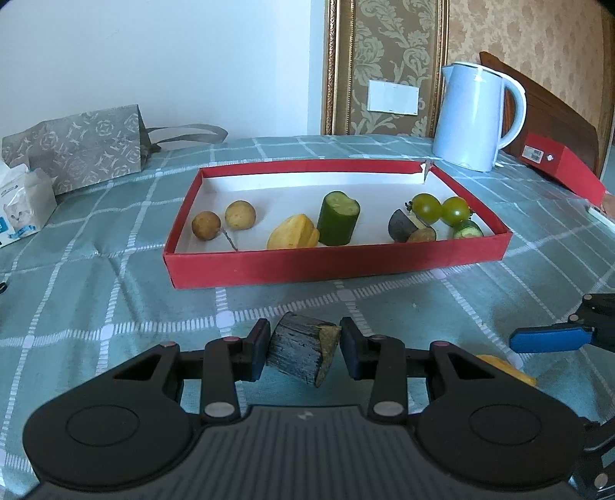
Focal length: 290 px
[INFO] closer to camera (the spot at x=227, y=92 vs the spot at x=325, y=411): the spot at x=325, y=411
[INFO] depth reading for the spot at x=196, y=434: 2.0 inches
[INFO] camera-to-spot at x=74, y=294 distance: 7.4 inches
